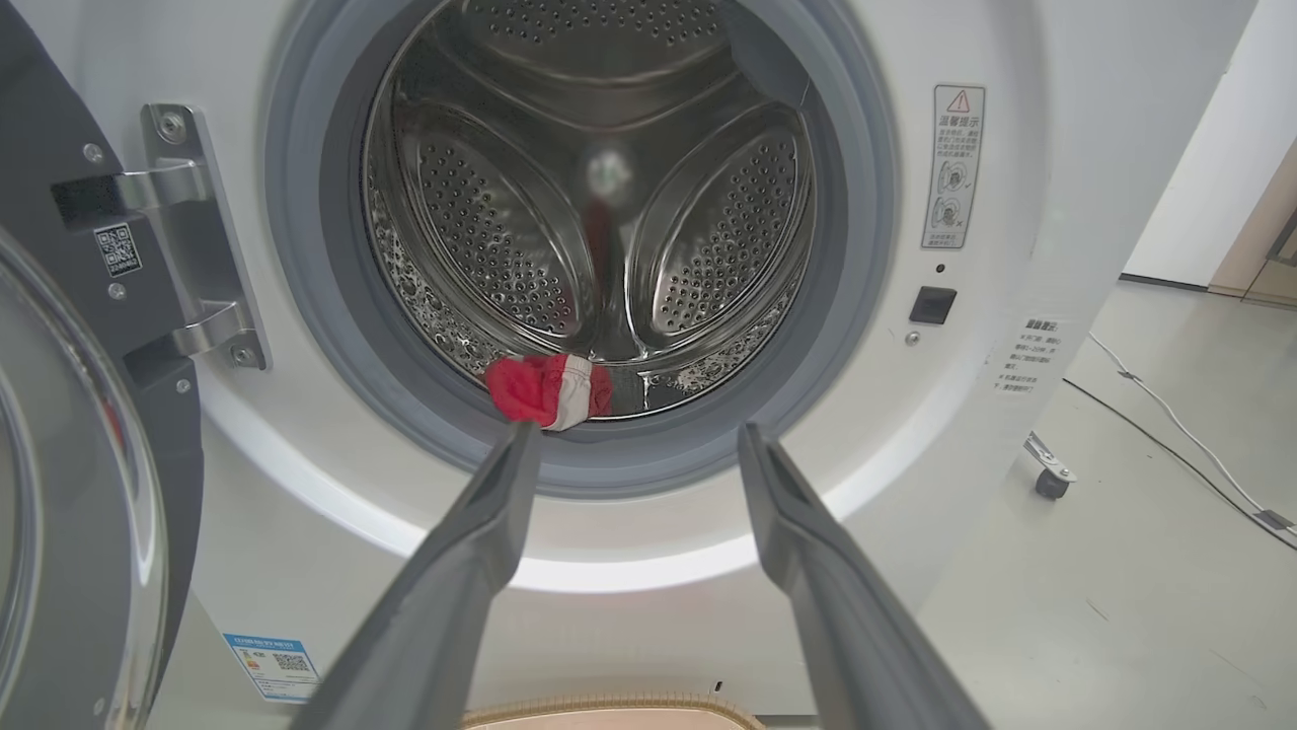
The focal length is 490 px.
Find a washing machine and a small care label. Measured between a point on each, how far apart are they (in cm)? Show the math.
Washing machine: pixel (776, 201), depth ~ 52.8 cm
Small care label: pixel (961, 99), depth ~ 22.5 cm
Offset in the image plane ~ 4.9 cm
Depth offset = 52.8 - 22.5 = 30.3 cm
Distance = sqrt(offset in the image plane**2 + depth offset**2) = sqrt(4.9**2 + 30.3**2) = 30.7 cm
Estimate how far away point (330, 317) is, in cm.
27.0
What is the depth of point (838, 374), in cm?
29.9
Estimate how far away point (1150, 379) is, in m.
1.44
